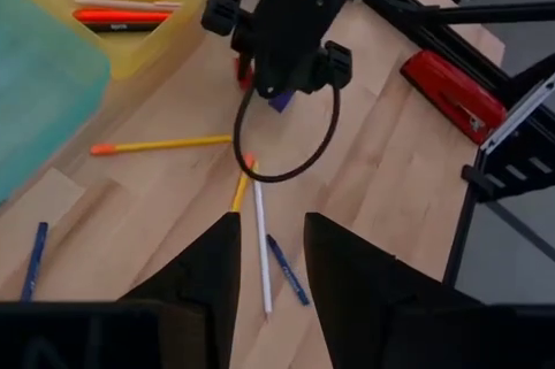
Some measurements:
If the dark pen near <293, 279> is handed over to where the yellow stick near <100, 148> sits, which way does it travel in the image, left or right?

left

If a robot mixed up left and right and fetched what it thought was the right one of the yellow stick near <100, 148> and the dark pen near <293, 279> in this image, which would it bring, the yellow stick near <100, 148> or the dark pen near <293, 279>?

the yellow stick

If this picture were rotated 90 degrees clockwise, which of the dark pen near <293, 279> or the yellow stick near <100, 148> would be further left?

the dark pen

